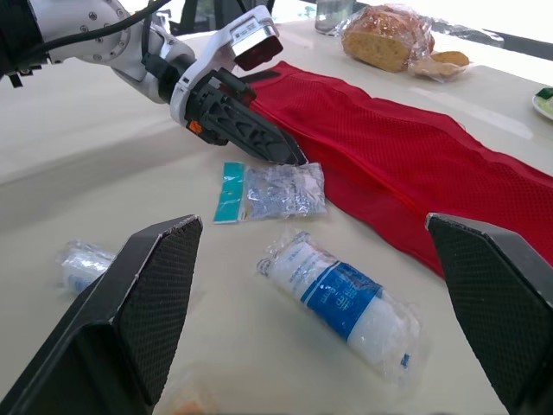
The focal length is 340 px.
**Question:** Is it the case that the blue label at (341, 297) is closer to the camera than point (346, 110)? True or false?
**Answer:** True.

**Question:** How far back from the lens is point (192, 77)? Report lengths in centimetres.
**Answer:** 28.7 centimetres.

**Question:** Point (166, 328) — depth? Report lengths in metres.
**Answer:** 0.074 metres.

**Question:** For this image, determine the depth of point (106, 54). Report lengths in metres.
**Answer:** 0.284 metres.

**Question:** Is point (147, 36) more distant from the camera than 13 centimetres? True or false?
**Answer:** True.

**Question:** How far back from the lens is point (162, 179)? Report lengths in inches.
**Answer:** 12.2 inches.

